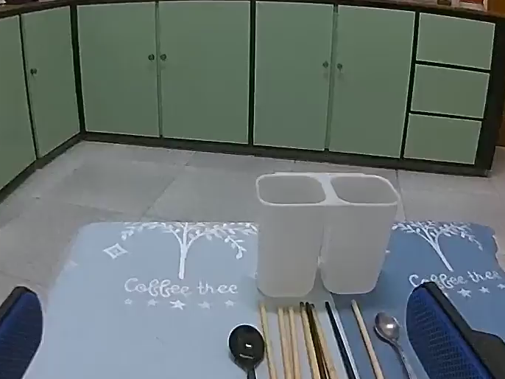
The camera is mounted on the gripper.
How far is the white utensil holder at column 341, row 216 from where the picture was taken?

0.450 m, roughly.

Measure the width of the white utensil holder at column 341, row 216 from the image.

Something like 0.141 m.

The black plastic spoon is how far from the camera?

Close to 0.406 m.

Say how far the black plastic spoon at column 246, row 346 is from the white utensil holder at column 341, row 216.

Around 0.161 m.

